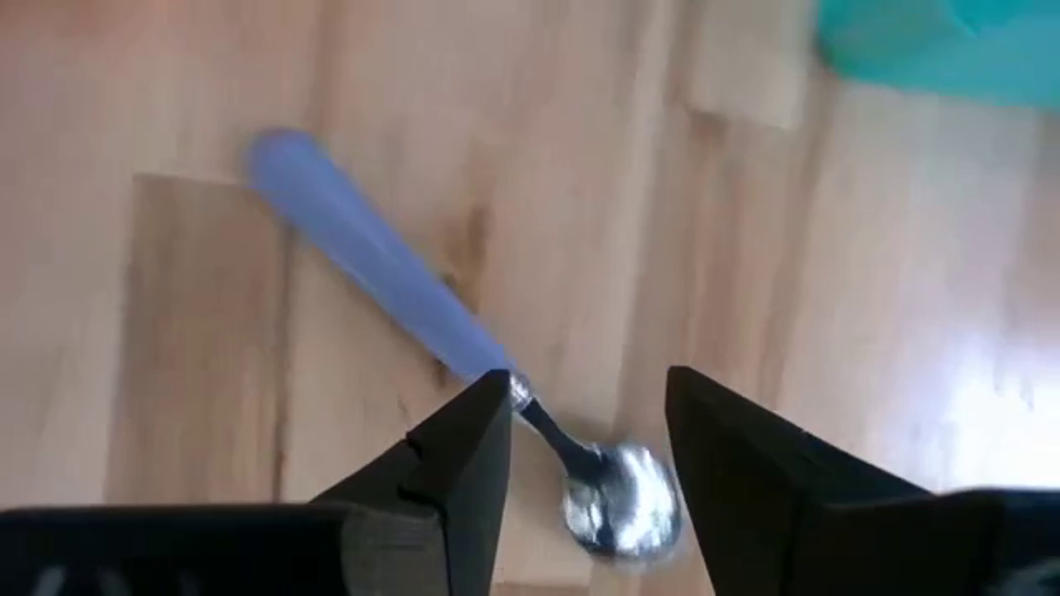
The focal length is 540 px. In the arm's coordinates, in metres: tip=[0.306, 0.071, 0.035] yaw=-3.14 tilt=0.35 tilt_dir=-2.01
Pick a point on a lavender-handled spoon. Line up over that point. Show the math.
Lavender-handled spoon: at (443, 320)
Spot straight below the gripper: (552, 359)
Error right in the image ≈ -0.030 m
Error up in the image ≈ 0.011 m
Image right, in the arm's axes = (cos(yaw), sin(yaw)) = (cos(-3.14), sin(-3.14)) = (-1.000, -0.002)
Image up, in the arm's axes = (-sin(yaw), cos(yaw)) = (0.002, -1.000)
Move = error right × image right + error up × image up = -0.030 × (-1.000, -0.002) + 0.011 × (0.002, -1.000) = (0.030, -0.011) m
New position = tip + move = (0.306, 0.071) + (0.030, -0.011) = (0.336, 0.060) m
Length of the move = √(0.030² + (-0.011)²) = 0.032 m
Lined up before moving (within 0.02 m)? 0.032 ≥ 0.02, so no
